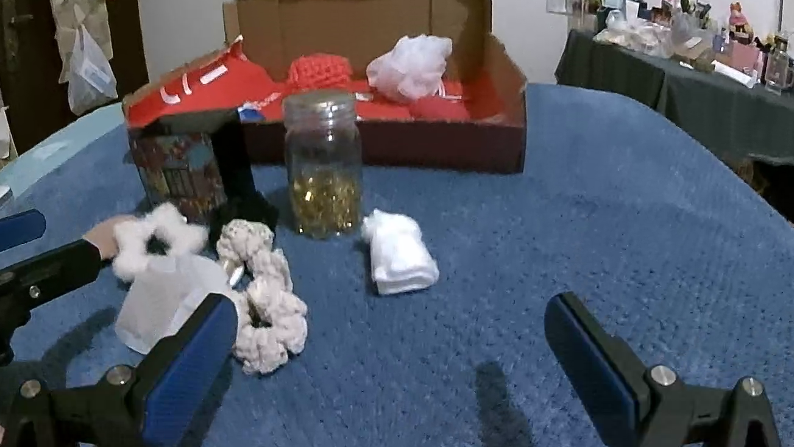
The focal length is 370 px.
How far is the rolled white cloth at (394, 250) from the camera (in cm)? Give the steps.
Real span ~ 2.8 cm
Opposite edges: (369, 256), (424, 243)
Span in the image = sqrt((424 - 369)**2 + (256 - 243)**2) = 57 px
Depth = focal length * real span / span in the image = 370 * 2.8 / 57 = 18.2 cm
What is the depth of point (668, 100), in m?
0.628
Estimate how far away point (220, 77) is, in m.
0.442
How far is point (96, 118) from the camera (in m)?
0.519
